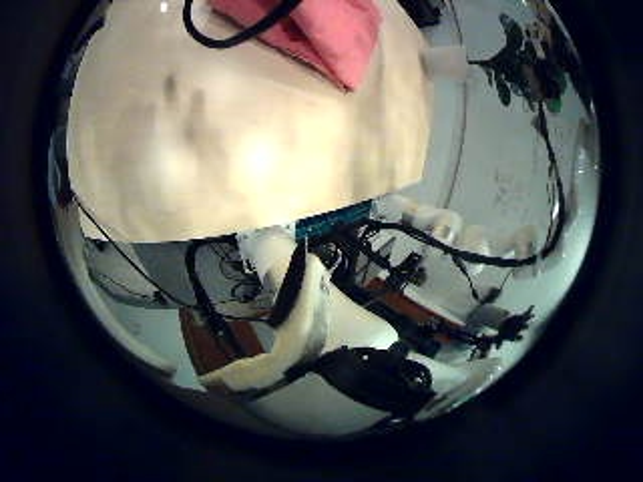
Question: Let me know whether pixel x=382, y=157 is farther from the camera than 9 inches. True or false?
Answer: True.

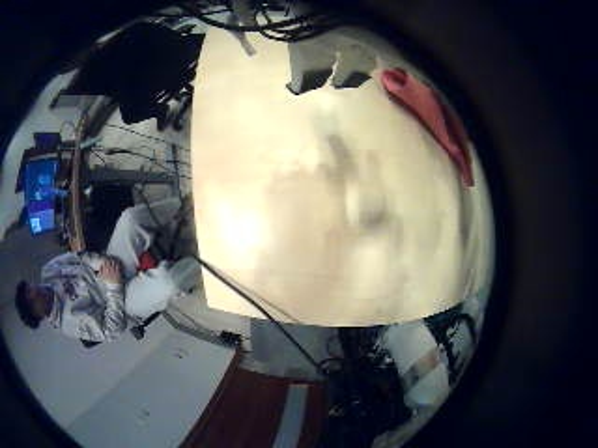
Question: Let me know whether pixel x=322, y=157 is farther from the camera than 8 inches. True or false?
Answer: False.

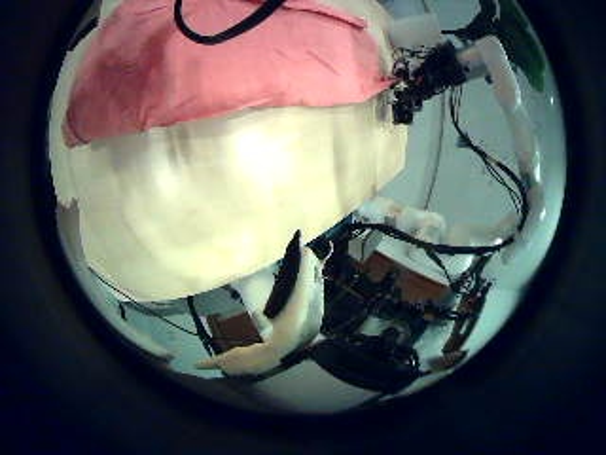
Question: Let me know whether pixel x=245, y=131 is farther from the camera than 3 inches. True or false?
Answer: True.

